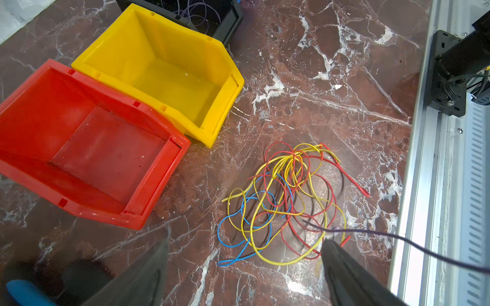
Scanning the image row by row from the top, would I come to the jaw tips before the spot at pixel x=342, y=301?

Yes.

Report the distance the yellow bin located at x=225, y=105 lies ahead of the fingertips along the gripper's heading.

~19.5 cm.

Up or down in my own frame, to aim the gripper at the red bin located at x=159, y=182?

Down.

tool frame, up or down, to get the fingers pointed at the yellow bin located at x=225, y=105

Up.

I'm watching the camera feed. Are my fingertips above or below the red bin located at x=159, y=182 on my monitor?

Below.

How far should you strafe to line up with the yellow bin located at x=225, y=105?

2.8 cm left.

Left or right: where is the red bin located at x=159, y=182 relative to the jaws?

Left.

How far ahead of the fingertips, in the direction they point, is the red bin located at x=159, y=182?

~11.5 cm.

